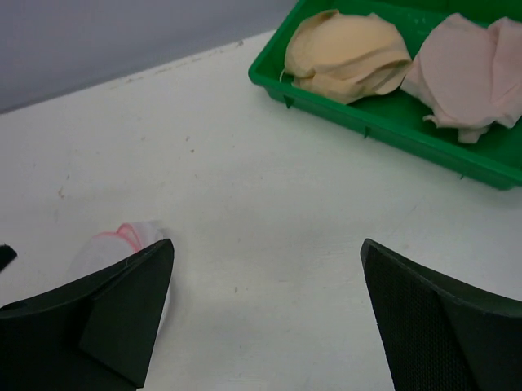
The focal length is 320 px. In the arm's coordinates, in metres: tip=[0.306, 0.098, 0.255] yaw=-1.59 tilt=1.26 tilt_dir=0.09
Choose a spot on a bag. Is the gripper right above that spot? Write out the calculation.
Bag: pixel (123, 239)
Going straight down, the gripper lands at: (334, 289)
Error right in the image ≈ -0.313 m
Error up in the image ≈ 0.081 m
Image right, in the arm's axes = (cos(yaw), sin(yaw)) = (cos(-1.59), sin(-1.59)) = (-0.019, -1.000)
Image up, in the arm's axes = (-sin(yaw), cos(yaw)) = (1.000, -0.019)
Move = error right · image right + error up · image up = -0.313 · (-0.019, -1.000) + 0.081 · (1.000, -0.019) = (0.087, 0.311) m
Goal = tip + move = (0.306, 0.098) + (0.087, 0.311) = (0.393, 0.409) m
Distance to move = √(0.087² + 0.311²) = 0.323 m
Lined up (within 0.02 m)? 0.323 ≥ 0.02, so no
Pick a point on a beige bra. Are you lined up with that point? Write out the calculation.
Beige bra: pixel (347, 53)
Going straight down, the gripper lands at: (334, 289)
Error right in the image ≈ 0.044 m
Error up in the image ≈ 0.290 m
Image right, in the arm's axes = (cos(yaw), sin(yaw)) = (cos(-1.59), sin(-1.59)) = (-0.019, -1.000)
Image up, in the arm's axes = (-sin(yaw), cos(yaw)) = (1.000, -0.019)
Move = error right · image right + error up · image up = 0.044 · (-0.019, -1.000) + 0.290 · (1.000, -0.019) = (0.289, -0.050) m
Goal = tip + move = (0.306, 0.098) + (0.289, -0.050) = (0.595, 0.048) m
Distance to move = √(0.289² + (-0.050)²) = 0.293 m
Lined up (within 0.02 m)? 0.293 ≥ 0.02, so no
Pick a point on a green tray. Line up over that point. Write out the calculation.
Green tray: pixel (367, 131)
Going straight down, the gripper lands at: (334, 289)
Error right in the image ≈ 0.057 m
Error up in the image ≈ 0.192 m
Image right, in the arm's axes = (cos(yaw), sin(yaw)) = (cos(-1.59), sin(-1.59)) = (-0.019, -1.000)
Image up, in the arm's axes = (-sin(yaw), cos(yaw)) = (1.000, -0.019)
Move = error right · image right + error up · image up = 0.057 · (-0.019, -1.000) + 0.192 · (1.000, -0.019) = (0.191, -0.061) m
Goal = tip + move = (0.306, 0.098) + (0.191, -0.061) = (0.497, 0.037) m
Distance to move = √(0.191² + (-0.061)²) = 0.201 m
Already lined up (within 0.02 m)? 0.201 ≥ 0.02, so no
